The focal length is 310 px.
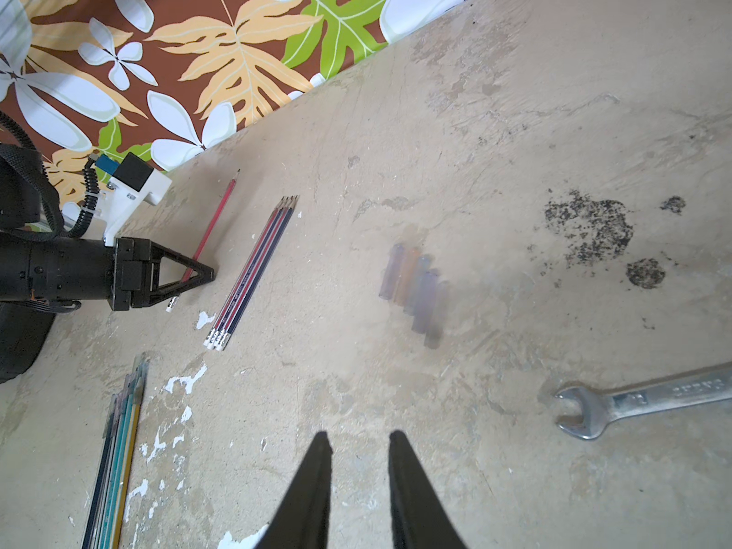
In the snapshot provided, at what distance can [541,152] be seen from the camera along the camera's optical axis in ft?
0.852

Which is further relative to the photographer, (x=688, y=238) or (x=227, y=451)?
(x=227, y=451)

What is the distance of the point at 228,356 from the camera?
12.67 inches

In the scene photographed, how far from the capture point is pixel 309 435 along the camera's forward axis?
24.8cm

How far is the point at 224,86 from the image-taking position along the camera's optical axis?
50.4cm

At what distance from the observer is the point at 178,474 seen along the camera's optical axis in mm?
289

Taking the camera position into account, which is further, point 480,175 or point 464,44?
point 464,44

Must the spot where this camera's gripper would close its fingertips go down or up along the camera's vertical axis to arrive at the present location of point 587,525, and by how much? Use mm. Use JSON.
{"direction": "down", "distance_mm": 71}

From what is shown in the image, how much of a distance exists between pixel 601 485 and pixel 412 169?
0.863 ft

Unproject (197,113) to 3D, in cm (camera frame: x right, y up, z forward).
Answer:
(-30.0, 26.8, 53.8)

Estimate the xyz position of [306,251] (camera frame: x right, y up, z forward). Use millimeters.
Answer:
(-65, 23, 333)

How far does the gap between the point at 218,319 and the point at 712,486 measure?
385 millimetres

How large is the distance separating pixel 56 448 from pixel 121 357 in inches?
5.23

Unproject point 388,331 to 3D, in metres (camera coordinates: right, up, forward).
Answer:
(0.018, -0.043, 0.255)

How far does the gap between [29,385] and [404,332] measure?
0.651 m

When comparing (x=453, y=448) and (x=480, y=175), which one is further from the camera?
(x=480, y=175)

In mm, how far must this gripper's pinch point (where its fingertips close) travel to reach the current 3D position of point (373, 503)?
147

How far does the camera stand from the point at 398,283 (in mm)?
266

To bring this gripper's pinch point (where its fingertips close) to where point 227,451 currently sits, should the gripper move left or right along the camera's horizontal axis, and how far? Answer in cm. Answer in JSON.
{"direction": "left", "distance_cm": 12.3}

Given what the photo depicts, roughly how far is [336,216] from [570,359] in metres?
0.238

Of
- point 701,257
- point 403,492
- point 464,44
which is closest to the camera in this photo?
point 403,492

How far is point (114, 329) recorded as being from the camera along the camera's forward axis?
1.466ft

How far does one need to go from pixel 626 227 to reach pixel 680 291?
0.047 m

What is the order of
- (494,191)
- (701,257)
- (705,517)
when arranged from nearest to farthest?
1. (705,517)
2. (701,257)
3. (494,191)

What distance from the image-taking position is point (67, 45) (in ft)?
1.447

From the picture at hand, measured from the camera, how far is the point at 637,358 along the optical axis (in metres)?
0.181

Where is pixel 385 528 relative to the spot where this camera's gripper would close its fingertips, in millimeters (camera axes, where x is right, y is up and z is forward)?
(15, -102, 105)
